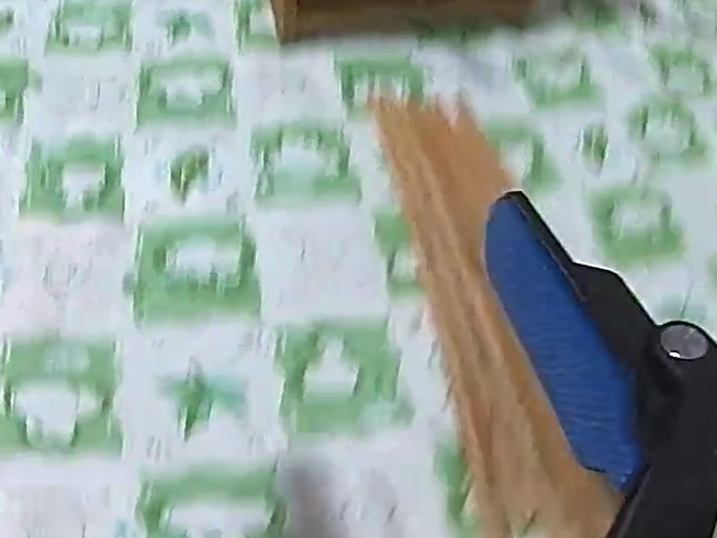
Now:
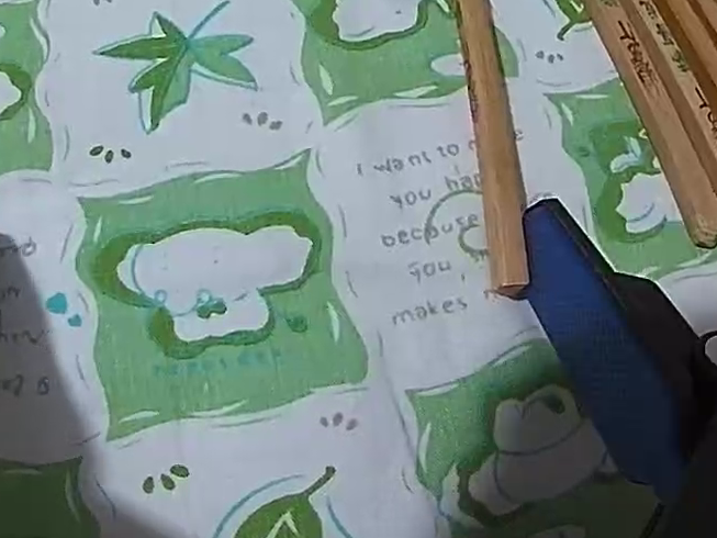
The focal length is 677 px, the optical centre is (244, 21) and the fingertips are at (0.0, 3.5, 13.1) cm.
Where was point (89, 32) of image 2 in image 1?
[148, 367]
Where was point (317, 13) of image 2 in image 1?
[293, 377]
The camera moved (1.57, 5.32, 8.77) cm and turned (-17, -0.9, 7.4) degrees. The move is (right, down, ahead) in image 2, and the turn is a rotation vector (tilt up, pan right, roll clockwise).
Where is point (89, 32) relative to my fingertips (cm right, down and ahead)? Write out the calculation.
Match in image 1: (148, 367)
Lens distortion: too large to triangulate
Depth by eye ≈ 14.0 cm
Right of the camera = (x − centre x) × depth ÷ focal length = (89 − 244) × 14.0 ÷ 677 = -3.2 cm
Down from the camera = (y − centre y) × depth ÷ focal length = (32 − 21) × 14.0 ÷ 677 = 0.2 cm
Offset = (right, down, depth) − fingertips = (-3.2, 0.2, 14.0) − (0.0, 3.5, 13.1) = (-3.2, -3.3, 0.9) cm
If I closed now, would that point be between the fingertips? no
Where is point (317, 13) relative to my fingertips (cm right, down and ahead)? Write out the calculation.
Match in image 1: (293, 377)
Lens distortion: too large to triangulate
Depth by eye ≈ 14.0 cm
Right of the camera = (x − centre x) × depth ÷ focal length = (317 − 244) × 14.0 ÷ 677 = 1.5 cm
Down from the camera = (y − centre y) × depth ÷ focal length = (13 − 21) × 14.0 ÷ 677 = -0.2 cm
Offset = (right, down, depth) − fingertips = (1.5, -0.2, 14.0) − (0.0, 3.5, 13.1) = (1.5, -3.7, 0.9) cm
If I closed now, would that point be between the fingertips? no
